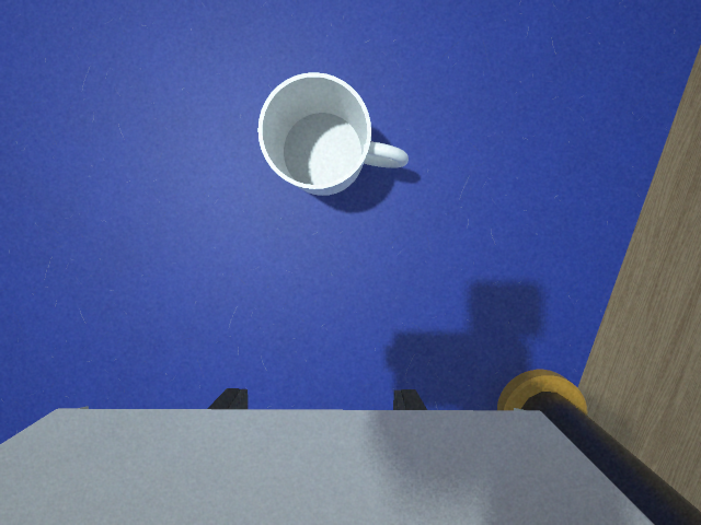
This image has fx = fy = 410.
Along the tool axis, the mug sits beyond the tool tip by 0.291 m.
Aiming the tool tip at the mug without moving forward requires 0.021 m left and 0.147 m up.
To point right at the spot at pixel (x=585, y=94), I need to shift 0.245 m right and 0.188 m up.
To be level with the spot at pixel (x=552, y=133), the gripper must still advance 0.299 m.
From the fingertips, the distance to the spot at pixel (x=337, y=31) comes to 0.384 m.
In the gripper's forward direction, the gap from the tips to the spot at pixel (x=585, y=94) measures 0.299 m.
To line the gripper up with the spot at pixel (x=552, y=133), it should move 0.214 m right and 0.149 m up.
